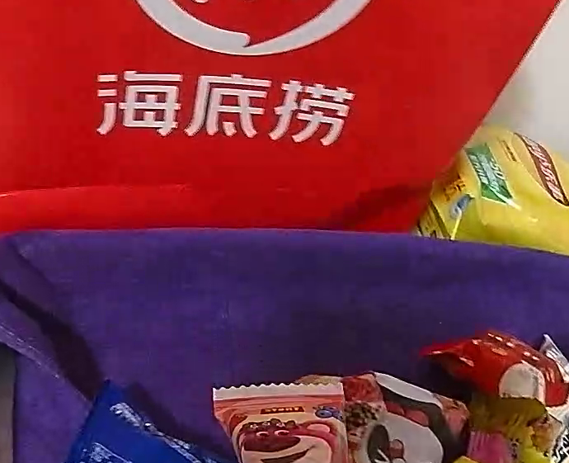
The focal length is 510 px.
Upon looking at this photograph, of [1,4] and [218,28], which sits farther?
[218,28]

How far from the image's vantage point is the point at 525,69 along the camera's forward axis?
0.364 metres

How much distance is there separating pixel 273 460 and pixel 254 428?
0.039 ft

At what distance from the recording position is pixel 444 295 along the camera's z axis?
0.253 meters

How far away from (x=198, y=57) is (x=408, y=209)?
131mm

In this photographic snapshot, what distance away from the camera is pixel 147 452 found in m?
0.154

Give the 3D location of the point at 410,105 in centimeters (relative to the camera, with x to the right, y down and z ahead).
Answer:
(5.0, -5.4, 20.2)

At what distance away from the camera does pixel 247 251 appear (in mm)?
219

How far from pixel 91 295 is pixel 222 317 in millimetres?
58

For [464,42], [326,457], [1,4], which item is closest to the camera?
[326,457]

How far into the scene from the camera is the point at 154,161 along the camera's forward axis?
0.199 meters

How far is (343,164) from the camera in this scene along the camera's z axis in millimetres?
219

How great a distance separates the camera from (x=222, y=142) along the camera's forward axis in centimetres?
19.9

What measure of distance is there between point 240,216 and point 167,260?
0.039 metres

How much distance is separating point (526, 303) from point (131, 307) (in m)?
0.211

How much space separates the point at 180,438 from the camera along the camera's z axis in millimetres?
176

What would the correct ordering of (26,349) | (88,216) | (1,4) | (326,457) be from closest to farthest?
(326,457)
(1,4)
(26,349)
(88,216)

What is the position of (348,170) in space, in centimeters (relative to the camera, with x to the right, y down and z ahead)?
(2.7, -2.7, 22.2)

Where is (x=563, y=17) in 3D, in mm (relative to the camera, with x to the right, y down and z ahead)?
(209, -185, 332)

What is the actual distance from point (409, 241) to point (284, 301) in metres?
0.068

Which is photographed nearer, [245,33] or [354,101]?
[245,33]

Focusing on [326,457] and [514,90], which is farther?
[514,90]

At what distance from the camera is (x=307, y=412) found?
0.123m
